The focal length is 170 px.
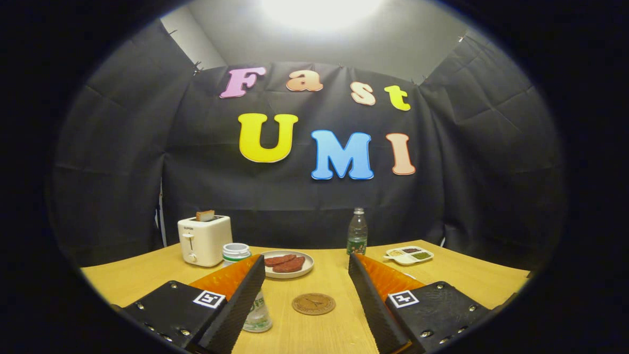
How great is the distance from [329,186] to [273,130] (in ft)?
1.432

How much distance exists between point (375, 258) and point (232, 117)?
3.338 ft

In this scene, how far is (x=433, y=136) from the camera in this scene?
3.139ft

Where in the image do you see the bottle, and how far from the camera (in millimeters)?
(357, 231), 434 millimeters

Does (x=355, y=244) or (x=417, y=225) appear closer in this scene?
(x=355, y=244)

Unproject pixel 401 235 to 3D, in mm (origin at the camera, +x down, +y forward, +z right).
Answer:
(381, 870, 510)

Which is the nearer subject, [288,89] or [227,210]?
[227,210]

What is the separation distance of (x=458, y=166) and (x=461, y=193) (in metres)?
0.188

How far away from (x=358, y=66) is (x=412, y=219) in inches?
51.61

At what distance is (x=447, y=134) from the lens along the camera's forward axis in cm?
88.0

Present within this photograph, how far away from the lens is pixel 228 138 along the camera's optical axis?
2.683ft

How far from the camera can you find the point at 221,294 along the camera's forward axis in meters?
0.066

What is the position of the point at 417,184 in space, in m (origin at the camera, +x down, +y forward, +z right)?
(0.042, 0.932, 0.625)

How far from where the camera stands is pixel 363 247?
1.399 feet

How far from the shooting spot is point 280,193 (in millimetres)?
812

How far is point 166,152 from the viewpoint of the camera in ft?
2.397

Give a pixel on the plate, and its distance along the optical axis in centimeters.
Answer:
[292, 275], 36.6 centimeters

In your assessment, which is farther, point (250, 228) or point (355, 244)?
point (250, 228)

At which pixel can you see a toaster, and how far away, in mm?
(204, 240), 380 mm

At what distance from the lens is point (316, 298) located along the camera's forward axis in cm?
26.6

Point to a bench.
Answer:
(327,336)
